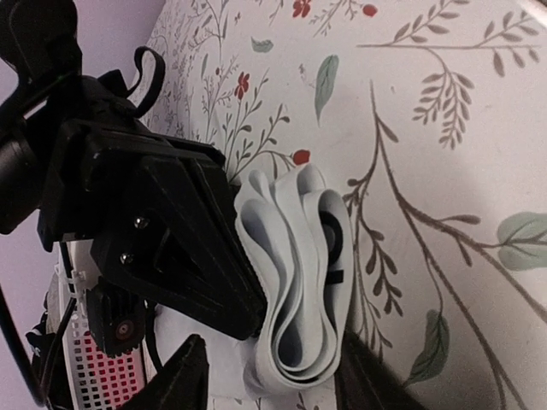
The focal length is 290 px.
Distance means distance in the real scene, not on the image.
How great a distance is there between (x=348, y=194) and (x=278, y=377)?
2.70 inches

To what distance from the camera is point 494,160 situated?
0.06 m

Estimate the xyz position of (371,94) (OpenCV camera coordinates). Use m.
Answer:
(0.036, -0.038, 0.096)

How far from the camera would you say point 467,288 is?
6.5 cm

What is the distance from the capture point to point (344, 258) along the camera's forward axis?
99 mm

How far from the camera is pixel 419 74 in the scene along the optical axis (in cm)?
8.1

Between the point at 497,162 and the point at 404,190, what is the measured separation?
31mm

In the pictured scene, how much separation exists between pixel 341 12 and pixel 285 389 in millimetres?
154

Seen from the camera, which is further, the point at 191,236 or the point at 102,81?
the point at 102,81

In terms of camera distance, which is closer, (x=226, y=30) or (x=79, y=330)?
(x=226, y=30)

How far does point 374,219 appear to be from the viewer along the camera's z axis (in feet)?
0.30

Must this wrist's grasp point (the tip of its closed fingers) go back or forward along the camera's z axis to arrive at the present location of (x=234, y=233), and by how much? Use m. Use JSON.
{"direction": "forward", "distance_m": 0.023}

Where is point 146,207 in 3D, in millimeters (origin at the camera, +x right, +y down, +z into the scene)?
(-49, 3, 107)

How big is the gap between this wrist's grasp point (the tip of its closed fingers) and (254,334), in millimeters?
17

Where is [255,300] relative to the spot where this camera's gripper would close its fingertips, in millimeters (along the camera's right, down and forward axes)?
(-6, -15, 10)

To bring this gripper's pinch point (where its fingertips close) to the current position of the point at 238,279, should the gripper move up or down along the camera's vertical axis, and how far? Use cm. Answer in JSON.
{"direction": "up", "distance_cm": 2.3}

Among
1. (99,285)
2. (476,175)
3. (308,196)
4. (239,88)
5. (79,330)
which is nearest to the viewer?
(476,175)

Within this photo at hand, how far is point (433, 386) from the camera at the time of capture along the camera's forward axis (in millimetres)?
66

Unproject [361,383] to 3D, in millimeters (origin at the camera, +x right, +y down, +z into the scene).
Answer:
(26, 52, 70)

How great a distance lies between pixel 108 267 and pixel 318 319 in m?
0.10

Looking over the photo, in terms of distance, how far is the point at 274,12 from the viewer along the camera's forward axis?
5.95 inches

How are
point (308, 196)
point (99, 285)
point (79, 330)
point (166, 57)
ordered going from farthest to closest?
point (166, 57)
point (79, 330)
point (99, 285)
point (308, 196)

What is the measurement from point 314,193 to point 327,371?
0.208 feet

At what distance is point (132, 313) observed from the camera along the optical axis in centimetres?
16.0

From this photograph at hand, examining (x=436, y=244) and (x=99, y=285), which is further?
(x=99, y=285)

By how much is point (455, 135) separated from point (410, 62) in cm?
3.1

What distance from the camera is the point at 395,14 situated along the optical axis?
8.7 cm
